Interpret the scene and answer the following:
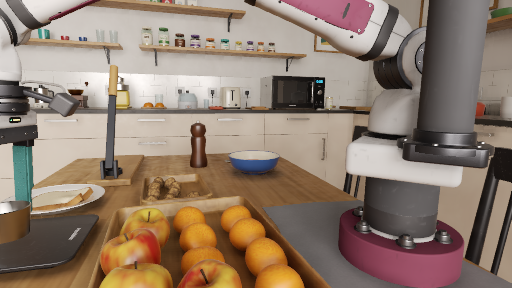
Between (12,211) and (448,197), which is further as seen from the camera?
(448,197)

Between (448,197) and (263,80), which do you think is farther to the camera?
(263,80)

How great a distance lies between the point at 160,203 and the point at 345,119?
7.618 feet

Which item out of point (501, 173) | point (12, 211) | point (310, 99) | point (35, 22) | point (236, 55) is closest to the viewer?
point (35, 22)

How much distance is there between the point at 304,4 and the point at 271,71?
260.8 cm

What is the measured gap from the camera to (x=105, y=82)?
8.272 ft

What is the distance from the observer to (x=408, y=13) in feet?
8.656

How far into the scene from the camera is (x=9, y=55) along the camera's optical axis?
356 millimetres

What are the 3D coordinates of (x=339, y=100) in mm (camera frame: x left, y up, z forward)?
(-911, 474, 3152)

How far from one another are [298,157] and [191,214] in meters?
2.150

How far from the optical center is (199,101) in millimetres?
2758

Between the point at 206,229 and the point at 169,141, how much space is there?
1.931 meters

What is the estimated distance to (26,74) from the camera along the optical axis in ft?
7.742

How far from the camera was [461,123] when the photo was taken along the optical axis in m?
0.288

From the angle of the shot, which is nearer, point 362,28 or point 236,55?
point 362,28

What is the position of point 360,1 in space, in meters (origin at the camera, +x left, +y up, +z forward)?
(-0.130, 0.177, 0.360)

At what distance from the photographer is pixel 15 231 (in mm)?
379

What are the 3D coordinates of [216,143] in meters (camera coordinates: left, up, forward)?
(0.323, 0.004, 2.364)

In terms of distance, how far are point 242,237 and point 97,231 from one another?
27.6 cm

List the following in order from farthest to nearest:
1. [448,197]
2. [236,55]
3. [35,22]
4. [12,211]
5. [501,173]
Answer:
[236,55] → [448,197] → [501,173] → [12,211] → [35,22]

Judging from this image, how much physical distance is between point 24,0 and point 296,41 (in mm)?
2822

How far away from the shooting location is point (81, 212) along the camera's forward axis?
1.958 ft

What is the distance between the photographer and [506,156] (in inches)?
26.83
